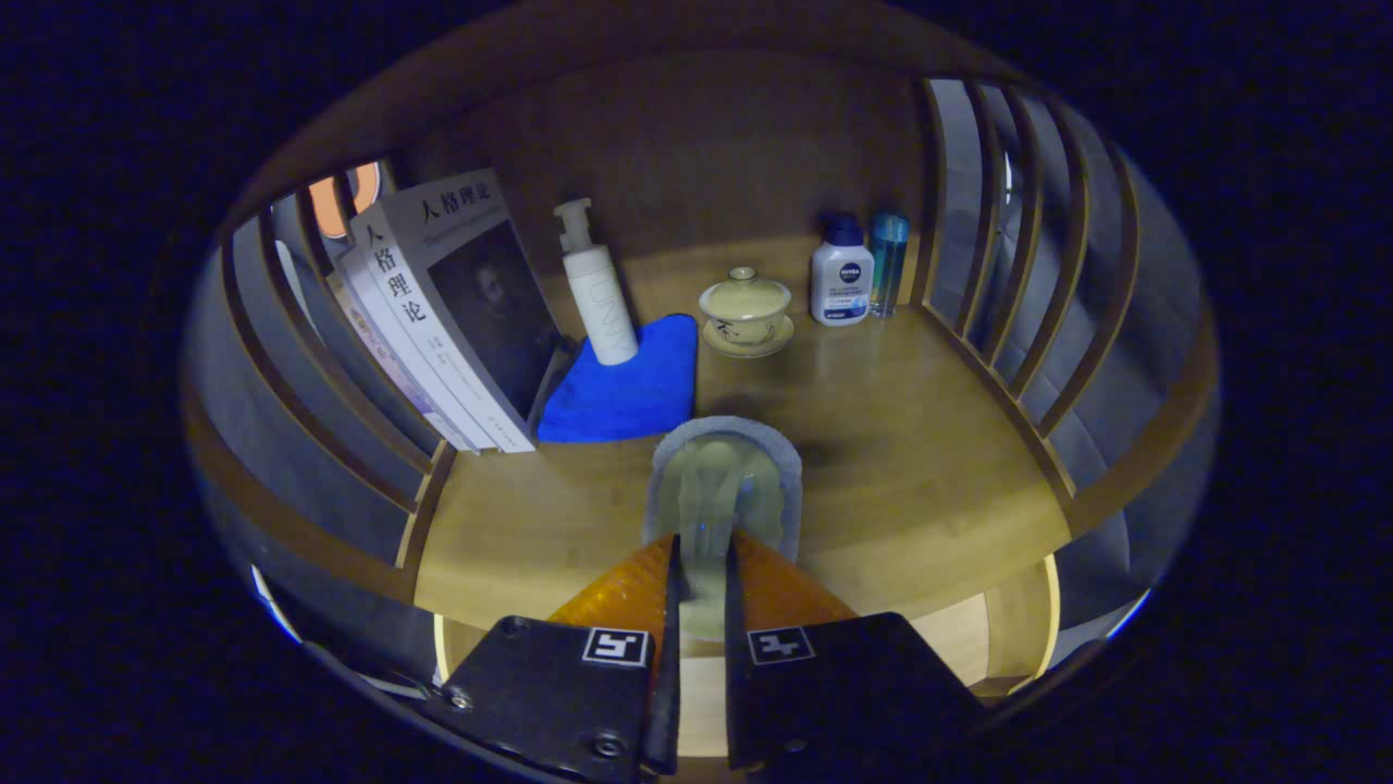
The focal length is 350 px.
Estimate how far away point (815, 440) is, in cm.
25.3
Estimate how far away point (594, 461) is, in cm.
26.6
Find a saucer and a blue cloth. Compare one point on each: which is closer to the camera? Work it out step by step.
Saucer: at (747, 352), depth ≈ 32.7 cm
Blue cloth: at (616, 401), depth ≈ 29.0 cm
Comparison: 29.0 < 32.7
Answer: blue cloth
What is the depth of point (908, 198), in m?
0.265
